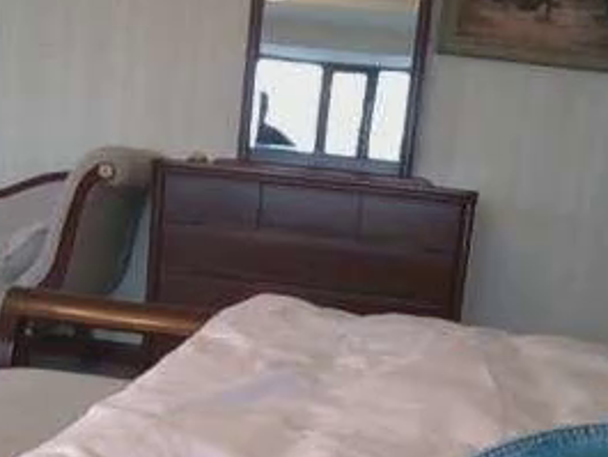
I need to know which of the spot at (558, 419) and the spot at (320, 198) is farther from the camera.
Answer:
That's the spot at (320, 198).
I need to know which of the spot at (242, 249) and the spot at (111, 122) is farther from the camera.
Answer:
That's the spot at (111, 122).
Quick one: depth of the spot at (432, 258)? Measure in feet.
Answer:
Its depth is about 10.6 feet.
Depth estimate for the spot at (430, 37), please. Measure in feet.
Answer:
Around 12.1 feet.
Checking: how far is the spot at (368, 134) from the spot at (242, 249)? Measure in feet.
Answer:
Around 2.5 feet, point to point.
